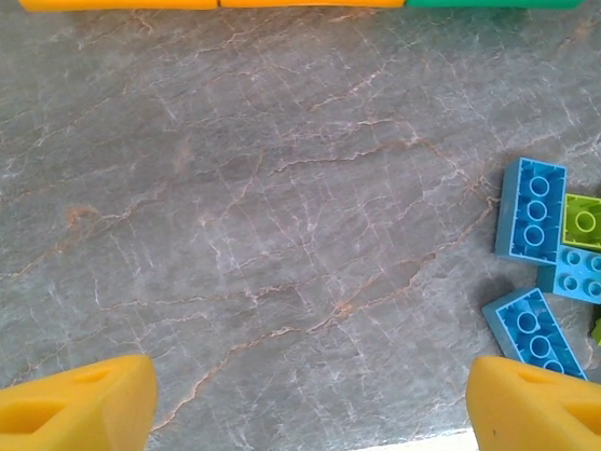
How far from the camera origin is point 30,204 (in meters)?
0.272

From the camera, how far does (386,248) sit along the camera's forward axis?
0.279m

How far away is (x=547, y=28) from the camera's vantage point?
307 millimetres

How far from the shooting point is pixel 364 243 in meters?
0.279

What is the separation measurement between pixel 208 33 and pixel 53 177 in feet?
0.465

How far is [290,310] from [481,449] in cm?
18.7

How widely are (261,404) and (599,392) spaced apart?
0.722 feet

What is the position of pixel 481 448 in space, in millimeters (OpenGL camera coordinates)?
(38, -47, -89)

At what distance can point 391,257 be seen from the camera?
27.8 cm

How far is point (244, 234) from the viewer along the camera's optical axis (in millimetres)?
276

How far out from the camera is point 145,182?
10.90 inches

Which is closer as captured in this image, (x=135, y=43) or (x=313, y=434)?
(x=313, y=434)

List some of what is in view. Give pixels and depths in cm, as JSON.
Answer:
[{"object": "grey marbled table", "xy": [290, 228], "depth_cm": 27.8}]

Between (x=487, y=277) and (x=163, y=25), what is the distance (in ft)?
0.919

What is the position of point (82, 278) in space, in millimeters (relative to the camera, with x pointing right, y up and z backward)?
(-137, -33, -267)

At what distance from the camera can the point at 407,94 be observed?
0.966 ft

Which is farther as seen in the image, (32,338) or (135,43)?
(135,43)
